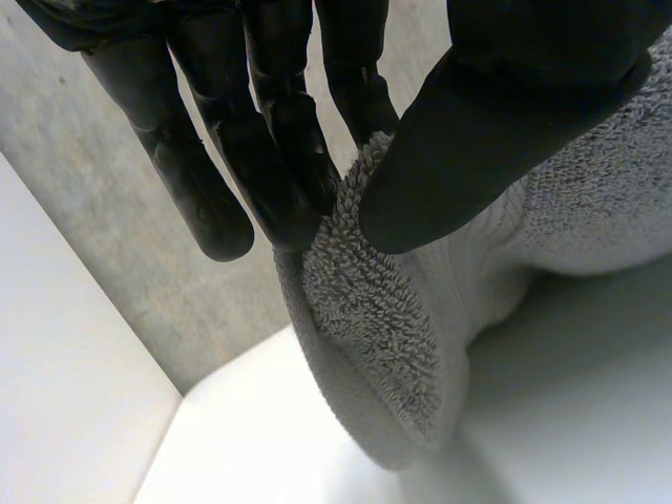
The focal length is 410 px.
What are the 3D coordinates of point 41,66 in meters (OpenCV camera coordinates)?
(-0.406, -0.260, 0.561)

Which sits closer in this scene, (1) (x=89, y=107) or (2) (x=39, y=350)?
(2) (x=39, y=350)

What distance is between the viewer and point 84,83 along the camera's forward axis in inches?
22.50

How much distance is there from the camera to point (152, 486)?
42.6 centimetres

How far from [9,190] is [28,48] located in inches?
7.71

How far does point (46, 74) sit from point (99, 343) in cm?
37.8

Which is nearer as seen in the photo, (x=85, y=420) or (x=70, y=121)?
(x=85, y=420)

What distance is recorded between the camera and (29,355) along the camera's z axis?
412 mm

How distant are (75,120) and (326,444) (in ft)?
1.821

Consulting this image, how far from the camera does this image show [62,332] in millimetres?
475

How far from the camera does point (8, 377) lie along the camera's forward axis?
0.375 metres

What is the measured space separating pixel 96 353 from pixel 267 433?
0.258m

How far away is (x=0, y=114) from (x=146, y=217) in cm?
23.3

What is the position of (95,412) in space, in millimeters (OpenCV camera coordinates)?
(-264, 171, 446)

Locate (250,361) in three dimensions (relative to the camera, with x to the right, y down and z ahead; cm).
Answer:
(-12.8, 15.7, 60.8)

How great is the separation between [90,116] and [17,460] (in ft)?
1.468

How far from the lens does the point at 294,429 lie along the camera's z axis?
0.382 m

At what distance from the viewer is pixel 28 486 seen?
1.090 feet

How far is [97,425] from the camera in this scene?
0.438 meters

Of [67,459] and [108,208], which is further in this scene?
[108,208]

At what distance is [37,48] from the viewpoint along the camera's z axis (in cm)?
55.7
